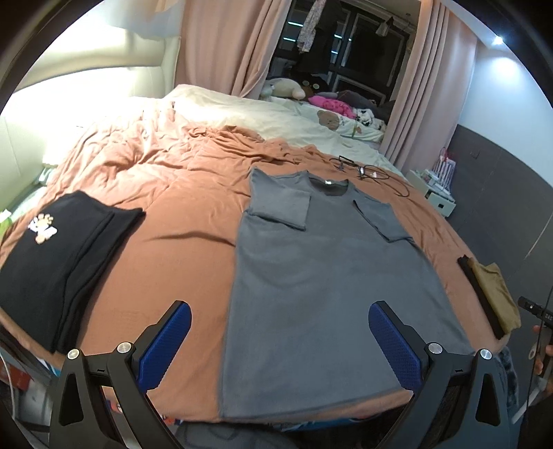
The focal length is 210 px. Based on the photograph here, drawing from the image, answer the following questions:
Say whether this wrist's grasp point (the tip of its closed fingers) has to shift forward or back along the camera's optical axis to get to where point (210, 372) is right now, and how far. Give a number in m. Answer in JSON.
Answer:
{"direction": "forward", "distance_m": 0.098}

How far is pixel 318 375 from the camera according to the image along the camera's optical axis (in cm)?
25.0

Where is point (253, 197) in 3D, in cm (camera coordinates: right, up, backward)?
(-6.2, 11.2, -55.1)

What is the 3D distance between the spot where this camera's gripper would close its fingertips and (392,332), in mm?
75

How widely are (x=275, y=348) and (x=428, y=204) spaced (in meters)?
0.989

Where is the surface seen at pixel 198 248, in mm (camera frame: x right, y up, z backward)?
(-151, -16, -388)

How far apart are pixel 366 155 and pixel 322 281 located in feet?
3.759

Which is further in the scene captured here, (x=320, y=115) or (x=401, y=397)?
(x=320, y=115)

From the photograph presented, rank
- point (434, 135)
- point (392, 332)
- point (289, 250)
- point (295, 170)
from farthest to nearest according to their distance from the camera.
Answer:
point (434, 135), point (295, 170), point (289, 250), point (392, 332)

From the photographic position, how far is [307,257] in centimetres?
43.6

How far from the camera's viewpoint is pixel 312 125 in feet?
3.871

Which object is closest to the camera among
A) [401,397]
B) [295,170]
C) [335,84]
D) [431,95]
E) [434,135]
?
[401,397]

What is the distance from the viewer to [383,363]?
0.918 feet

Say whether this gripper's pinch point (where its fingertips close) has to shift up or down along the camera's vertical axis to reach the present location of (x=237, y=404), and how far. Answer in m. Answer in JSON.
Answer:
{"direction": "down", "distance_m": 0.166}

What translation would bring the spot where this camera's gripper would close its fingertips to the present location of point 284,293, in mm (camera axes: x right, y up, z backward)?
(11, -56, -220)

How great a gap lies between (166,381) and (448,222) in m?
2.245

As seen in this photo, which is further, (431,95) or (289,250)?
(431,95)

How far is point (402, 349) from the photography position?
64mm

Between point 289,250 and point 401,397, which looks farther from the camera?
point 289,250

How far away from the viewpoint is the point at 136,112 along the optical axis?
60.4 cm

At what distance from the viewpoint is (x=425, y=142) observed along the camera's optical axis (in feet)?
4.794

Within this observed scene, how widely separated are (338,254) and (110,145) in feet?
2.526

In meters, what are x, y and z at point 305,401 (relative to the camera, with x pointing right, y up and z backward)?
(0.036, -0.209, -0.215)

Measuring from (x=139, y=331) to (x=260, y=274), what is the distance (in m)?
0.223

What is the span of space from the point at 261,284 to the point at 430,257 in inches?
22.42

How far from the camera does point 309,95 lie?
1.615m

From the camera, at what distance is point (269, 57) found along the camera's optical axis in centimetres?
110.8
